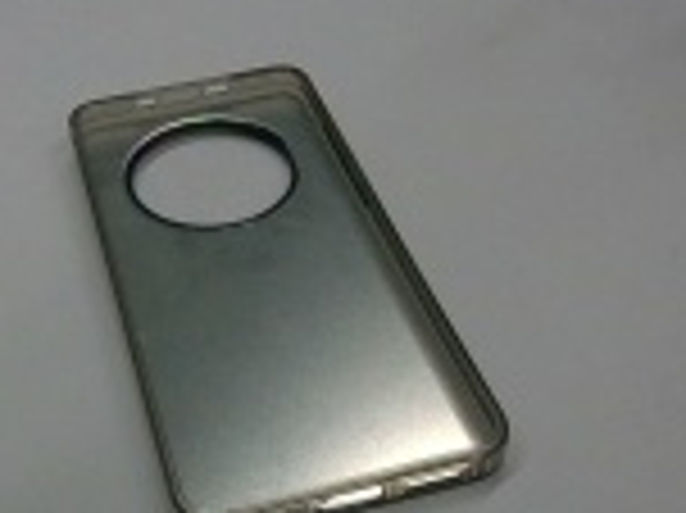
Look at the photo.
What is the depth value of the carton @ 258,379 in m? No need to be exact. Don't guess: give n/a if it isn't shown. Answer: n/a
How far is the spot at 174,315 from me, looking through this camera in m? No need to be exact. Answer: 0.27 meters
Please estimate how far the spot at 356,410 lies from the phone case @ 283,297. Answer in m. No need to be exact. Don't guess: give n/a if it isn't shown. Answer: 0.04 meters
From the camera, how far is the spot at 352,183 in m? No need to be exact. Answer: 0.31 meters
